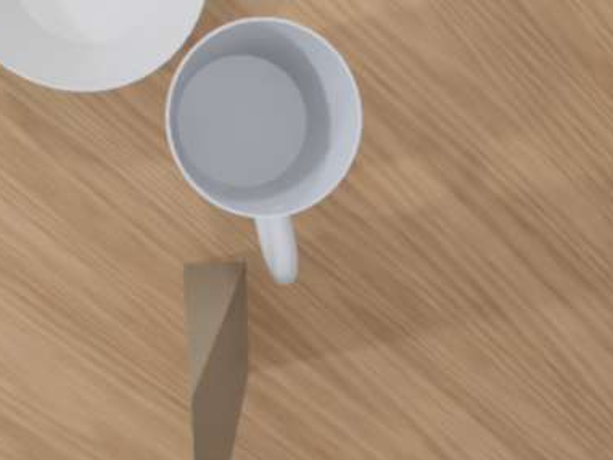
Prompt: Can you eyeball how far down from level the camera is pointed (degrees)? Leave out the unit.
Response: 77

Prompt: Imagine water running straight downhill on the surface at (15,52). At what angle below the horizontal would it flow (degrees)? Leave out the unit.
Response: 53

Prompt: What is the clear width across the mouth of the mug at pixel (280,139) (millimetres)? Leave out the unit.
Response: 73

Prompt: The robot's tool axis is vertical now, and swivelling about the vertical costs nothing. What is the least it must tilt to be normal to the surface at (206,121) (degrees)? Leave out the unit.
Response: 0

